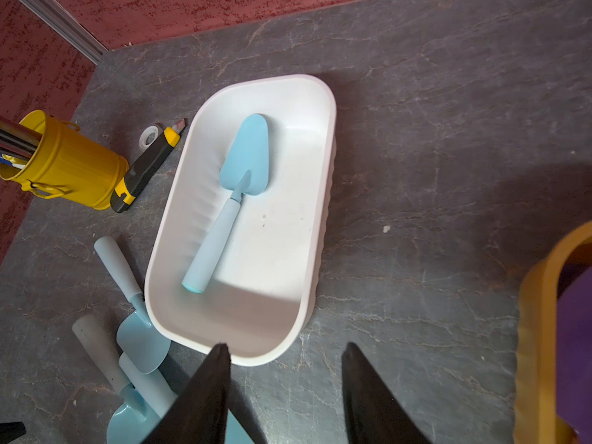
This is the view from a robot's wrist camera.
[request] Calculate the distance from point x=289, y=88 to the light blue shovel at x=245, y=158. A rough figure will do.
[reply] Around 9 cm.
[request] Calculate the distance from the white storage box at x=170, y=231 to point x=445, y=69. A rough figure will do.
[reply] Around 32 cm.
[request] Calculate the distance from point x=278, y=269 to point x=150, y=182. A rough figure will do.
[reply] Around 25 cm.
[request] Calculate the distance from point x=312, y=285 to point x=5, y=105. A rough figure will do.
[reply] Around 70 cm.
[request] Which is at less depth: the light blue shovel at x=245, y=158 or the white storage box at x=170, y=231?
[reply] The white storage box is nearer the lens.
